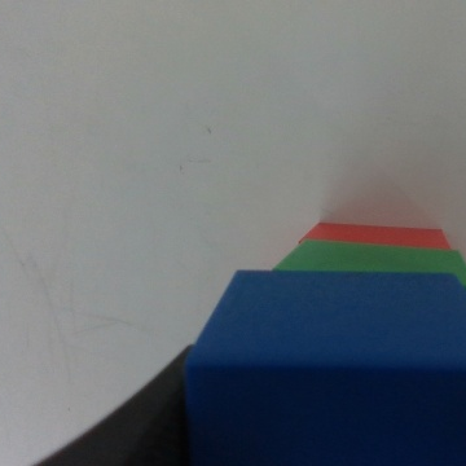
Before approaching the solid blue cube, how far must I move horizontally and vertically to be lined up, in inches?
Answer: 0.0 inches right; 0.7 inches up
